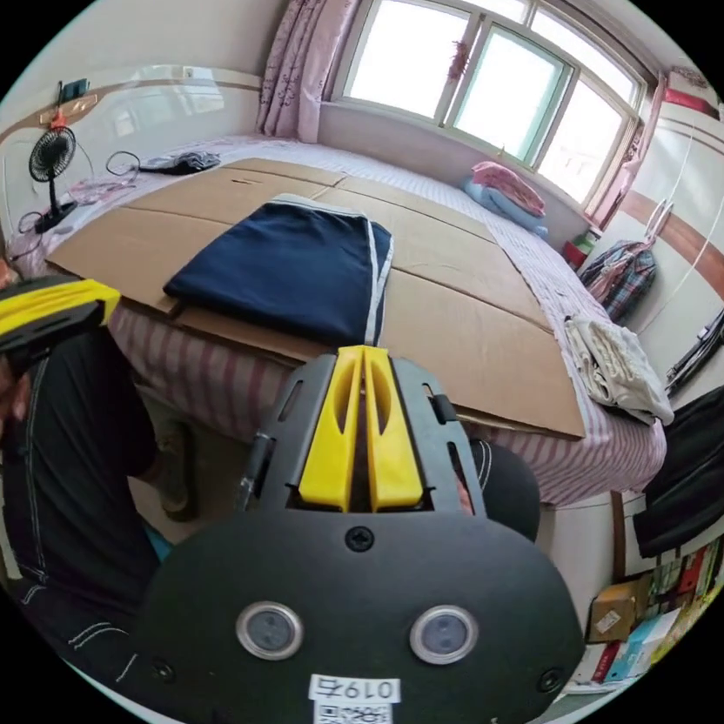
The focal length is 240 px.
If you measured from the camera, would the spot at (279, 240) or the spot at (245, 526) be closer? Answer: The spot at (245, 526)
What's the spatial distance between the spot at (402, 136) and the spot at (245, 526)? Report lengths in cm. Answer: About 253.4 cm
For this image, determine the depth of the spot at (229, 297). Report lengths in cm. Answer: About 27.7 cm
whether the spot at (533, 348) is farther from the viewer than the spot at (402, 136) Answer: No
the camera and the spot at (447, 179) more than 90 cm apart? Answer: Yes
